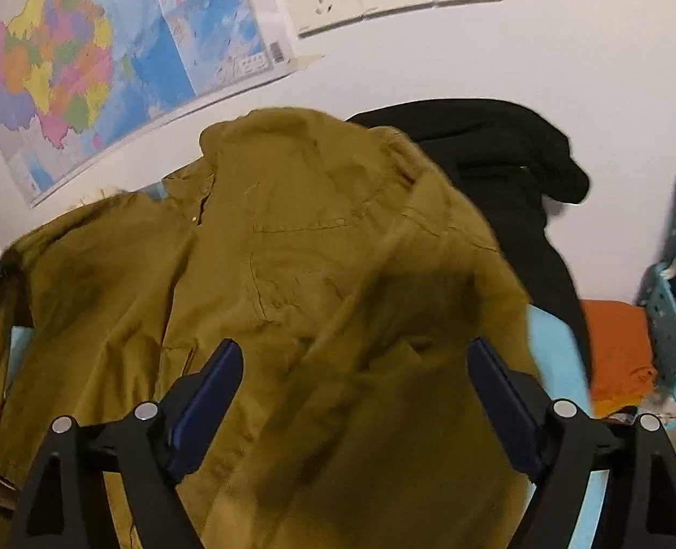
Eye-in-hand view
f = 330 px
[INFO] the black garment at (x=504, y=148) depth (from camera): 29 cm
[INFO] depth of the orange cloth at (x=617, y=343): 47 cm
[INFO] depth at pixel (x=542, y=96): 31 cm
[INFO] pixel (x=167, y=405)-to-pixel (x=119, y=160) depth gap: 43 cm
